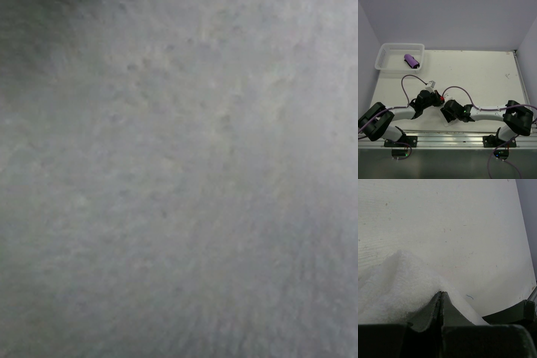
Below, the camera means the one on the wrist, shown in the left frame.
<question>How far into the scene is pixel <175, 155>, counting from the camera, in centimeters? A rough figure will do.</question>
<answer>Approximately 8 cm.</answer>
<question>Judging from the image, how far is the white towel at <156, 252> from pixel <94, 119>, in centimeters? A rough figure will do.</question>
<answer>Approximately 2 cm.</answer>
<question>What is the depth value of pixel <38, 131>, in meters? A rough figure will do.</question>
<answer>Approximately 0.09 m.</answer>
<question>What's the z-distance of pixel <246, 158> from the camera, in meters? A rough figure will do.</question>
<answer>Approximately 0.09 m.</answer>
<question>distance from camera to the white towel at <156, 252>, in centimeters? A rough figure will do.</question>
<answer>Approximately 8 cm.</answer>
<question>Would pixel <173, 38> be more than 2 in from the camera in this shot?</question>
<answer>Yes.</answer>
